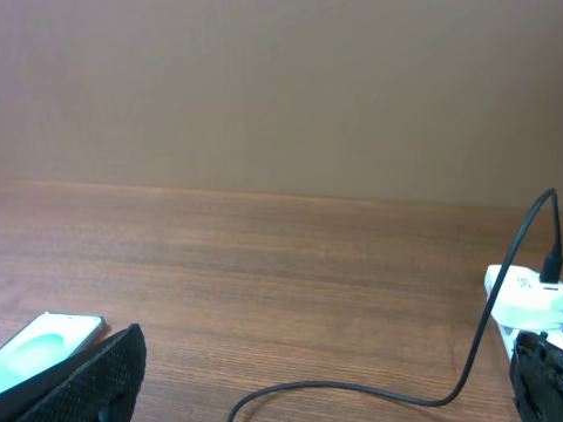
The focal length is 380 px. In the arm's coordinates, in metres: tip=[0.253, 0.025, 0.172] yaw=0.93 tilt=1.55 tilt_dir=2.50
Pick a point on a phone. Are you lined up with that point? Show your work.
Phone: at (58, 333)
Going straight down, the gripper lands: below the picture
Error right in the picture ≈ -0.245 m
Error up in the picture ≈ 0.189 m
Picture right, in the arm's axes = (cos(yaw), sin(yaw)) = (cos(0.93), sin(0.93)) = (0.598, 0.802)
Picture up, in the arm's axes = (-sin(yaw), cos(yaw)) = (-0.802, 0.598)
Move = error right × picture right + error up × picture up = -0.245 × (0.598, 0.802) + 0.189 × (-0.802, 0.598) = (-0.298, -0.083) m
Goal = tip + move = (0.253, 0.025) + (-0.298, -0.083) = (-0.045, -0.058) m
Length of the move = √((-0.298)² + (-0.083)²) = 0.309 m
Lined up (within 0.02 m)? 0.309 ≥ 0.02, so no
